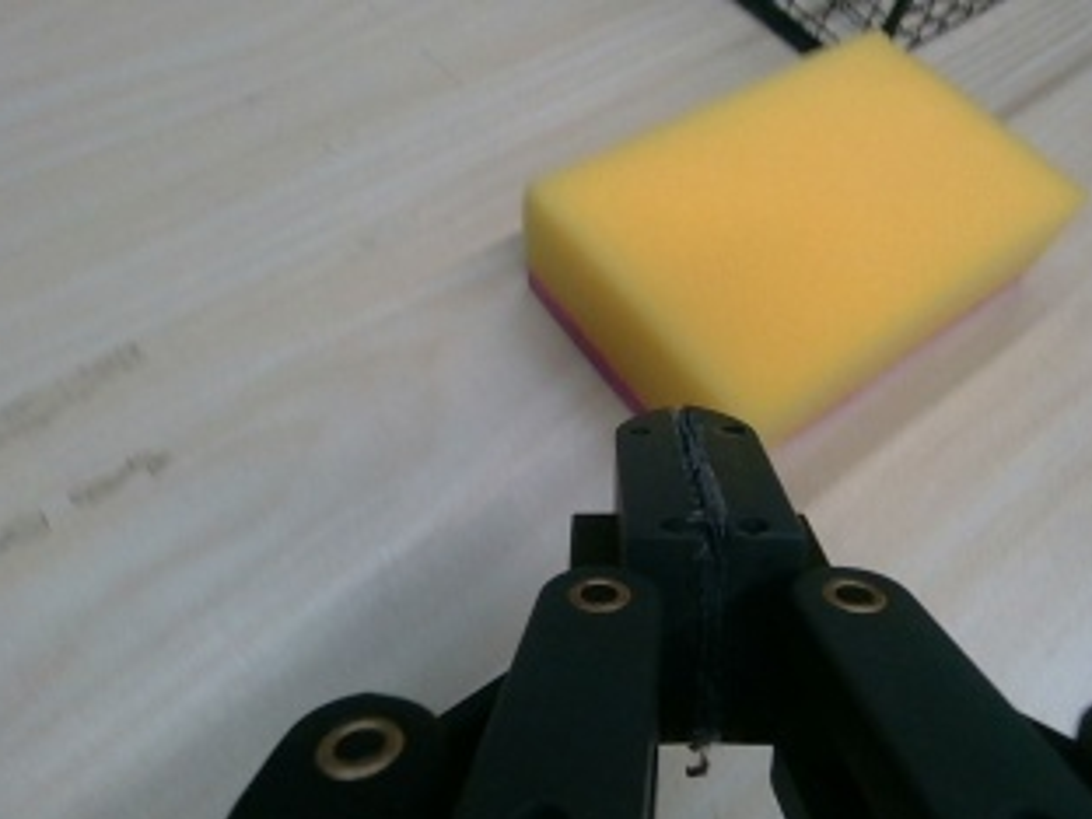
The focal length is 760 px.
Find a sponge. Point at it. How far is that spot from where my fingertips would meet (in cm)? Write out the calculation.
Where the fingertips would meet: pixel (677, 470), depth ~ 11.4 cm
Sponge: pixel (757, 250), depth ~ 15.2 cm
Ahead = object depth - fingertip depth = 15.2 - 11.4 = 3.8 cm
Right of the fingertips ~ 1.9 cm
Down from the fingertips ~ -4.2 cm
Straight-line distance = sqrt(ahead**2 + right**2 + down**2) = sqrt(3.8**2 + 1.9**2 + (-4.2)**2) = 6.0 cm
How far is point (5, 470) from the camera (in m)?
0.15
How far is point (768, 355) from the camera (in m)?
0.14
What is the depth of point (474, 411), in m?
0.16
